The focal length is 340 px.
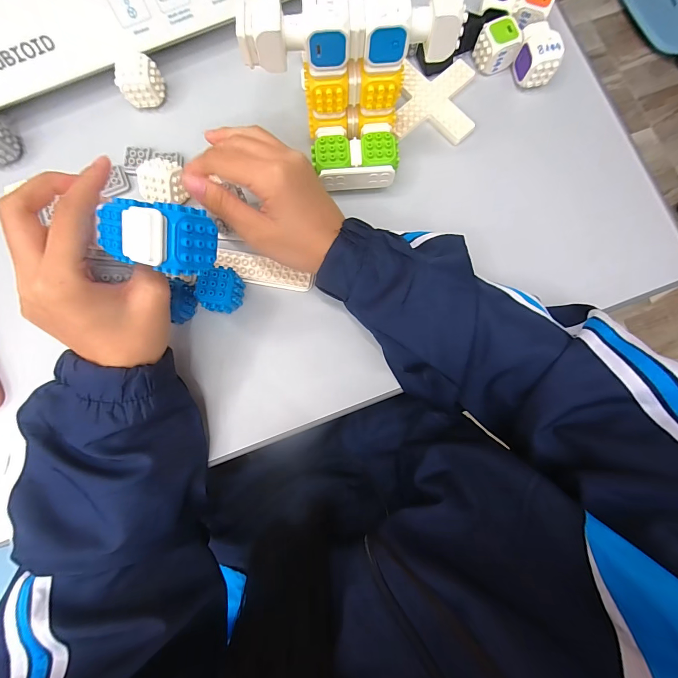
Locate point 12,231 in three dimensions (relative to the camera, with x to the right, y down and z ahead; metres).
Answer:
(-0.186, -0.061, 0.191)

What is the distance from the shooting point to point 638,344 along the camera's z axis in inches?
9.21

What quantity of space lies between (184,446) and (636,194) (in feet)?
1.540

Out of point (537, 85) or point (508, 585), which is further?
point (537, 85)

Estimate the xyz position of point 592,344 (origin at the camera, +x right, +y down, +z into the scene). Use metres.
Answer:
(0.179, 0.004, 0.241)

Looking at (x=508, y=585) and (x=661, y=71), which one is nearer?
(x=508, y=585)

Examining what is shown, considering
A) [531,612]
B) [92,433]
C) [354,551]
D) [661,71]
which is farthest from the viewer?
[661,71]

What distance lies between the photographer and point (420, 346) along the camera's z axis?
0.251 metres

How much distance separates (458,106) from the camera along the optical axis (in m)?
0.335

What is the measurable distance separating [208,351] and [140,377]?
0.274ft

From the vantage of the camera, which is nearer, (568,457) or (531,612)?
(531,612)

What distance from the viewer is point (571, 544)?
188mm

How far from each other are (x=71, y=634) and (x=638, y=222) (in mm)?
581

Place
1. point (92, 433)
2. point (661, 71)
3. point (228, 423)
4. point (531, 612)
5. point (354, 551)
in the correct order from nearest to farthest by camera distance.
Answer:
1. point (531, 612)
2. point (92, 433)
3. point (354, 551)
4. point (228, 423)
5. point (661, 71)

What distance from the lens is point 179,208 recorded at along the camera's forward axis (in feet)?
0.590

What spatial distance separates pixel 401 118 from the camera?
0.332 meters

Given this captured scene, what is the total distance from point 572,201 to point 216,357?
37.4 centimetres

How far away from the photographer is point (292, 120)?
33.4 centimetres

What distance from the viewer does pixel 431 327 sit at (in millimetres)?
249

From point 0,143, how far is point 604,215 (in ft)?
1.886

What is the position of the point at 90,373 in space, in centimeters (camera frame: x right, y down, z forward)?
(-16.6, 2.3, 22.5)

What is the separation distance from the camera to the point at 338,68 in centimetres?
24.7

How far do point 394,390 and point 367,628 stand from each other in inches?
6.64
